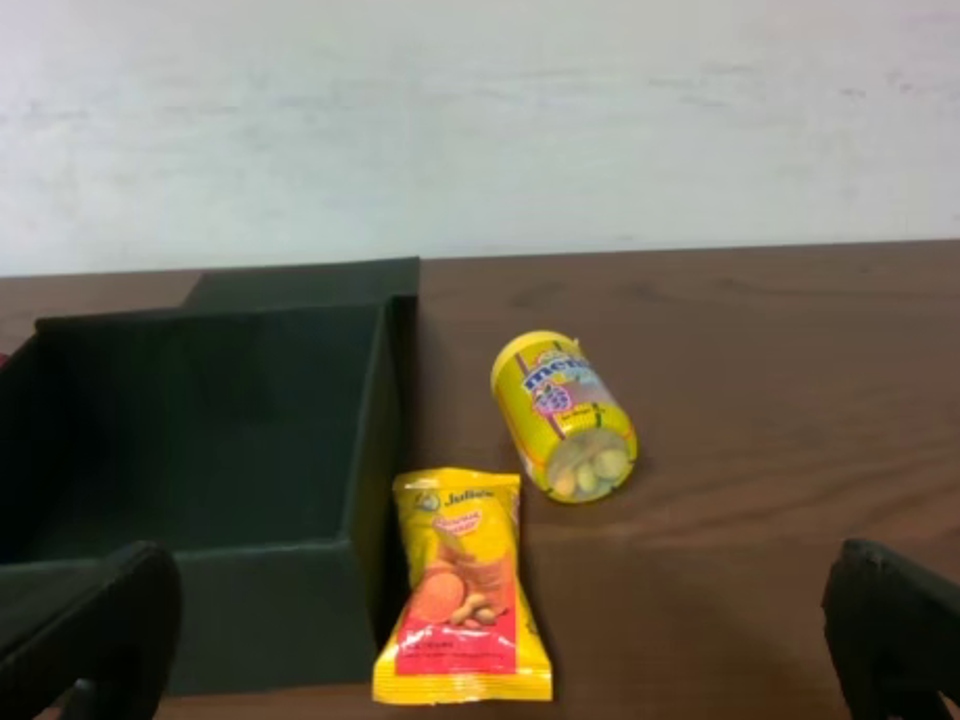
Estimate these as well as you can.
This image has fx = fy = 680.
Treated as a south-up map, would the yellow canister lie to the north of the yellow peanut-butter packet located at (464, 654)? Answer in JSON.
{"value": "no"}
Rejecting the object shown higher in the frame, which of the yellow canister or the yellow peanut-butter packet located at (464, 654) would be chosen? Answer in JSON.
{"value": "the yellow peanut-butter packet"}
